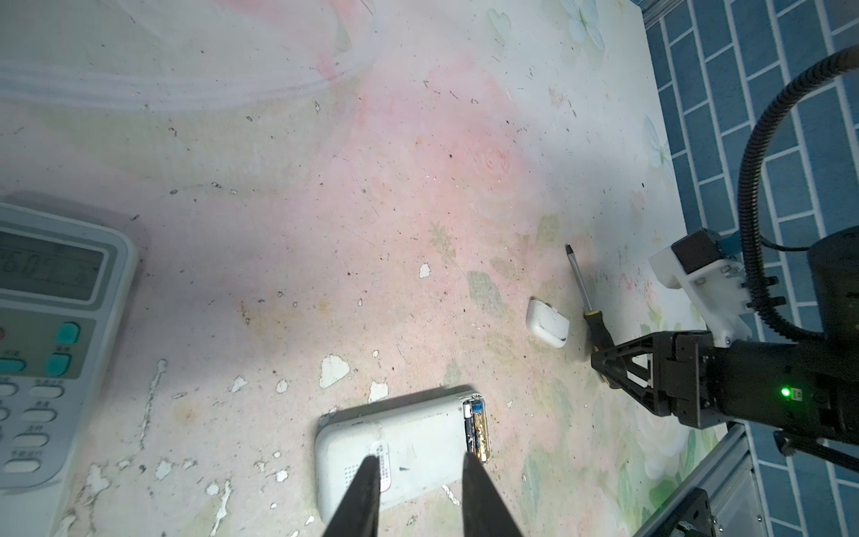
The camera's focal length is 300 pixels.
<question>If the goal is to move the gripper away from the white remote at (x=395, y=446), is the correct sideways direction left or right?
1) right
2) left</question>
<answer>1</answer>
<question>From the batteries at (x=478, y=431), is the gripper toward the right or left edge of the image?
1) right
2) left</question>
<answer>2</answer>
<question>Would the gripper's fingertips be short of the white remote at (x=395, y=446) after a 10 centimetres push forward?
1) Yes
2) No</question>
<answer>2</answer>
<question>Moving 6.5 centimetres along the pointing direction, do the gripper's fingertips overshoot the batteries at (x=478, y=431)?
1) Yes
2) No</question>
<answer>2</answer>
